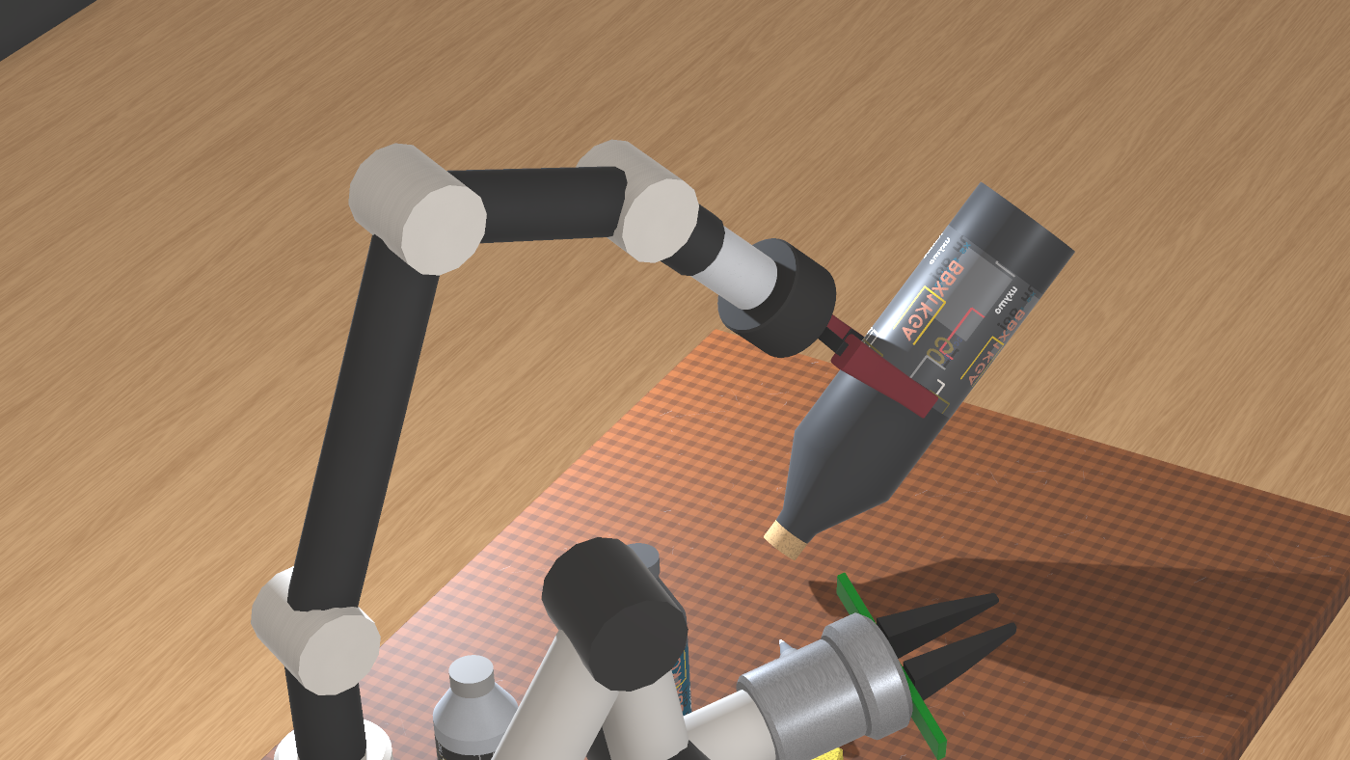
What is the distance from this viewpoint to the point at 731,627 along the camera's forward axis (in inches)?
90.75

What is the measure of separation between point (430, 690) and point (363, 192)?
449 mm

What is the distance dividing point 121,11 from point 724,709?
307.0cm

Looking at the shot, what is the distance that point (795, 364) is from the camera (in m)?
2.59

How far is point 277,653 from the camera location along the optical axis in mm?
2084

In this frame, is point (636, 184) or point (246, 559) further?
point (246, 559)

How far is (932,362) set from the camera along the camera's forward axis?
2.28 m

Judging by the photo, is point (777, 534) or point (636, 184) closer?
point (636, 184)

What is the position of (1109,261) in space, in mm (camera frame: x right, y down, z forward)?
(564, -153, 4015)

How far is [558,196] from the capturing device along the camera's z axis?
204.0cm

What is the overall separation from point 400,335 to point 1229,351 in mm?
2032

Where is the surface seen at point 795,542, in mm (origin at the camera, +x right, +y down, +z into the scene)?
(90, 122, 2323)

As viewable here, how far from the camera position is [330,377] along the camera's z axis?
387.3 cm

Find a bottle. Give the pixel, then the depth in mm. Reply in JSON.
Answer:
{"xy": [928, 347], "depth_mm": 2277}

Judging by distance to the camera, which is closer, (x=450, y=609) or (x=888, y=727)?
(x=888, y=727)

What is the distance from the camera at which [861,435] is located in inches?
89.92

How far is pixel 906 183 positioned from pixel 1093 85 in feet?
1.24

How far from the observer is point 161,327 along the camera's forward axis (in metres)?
3.99
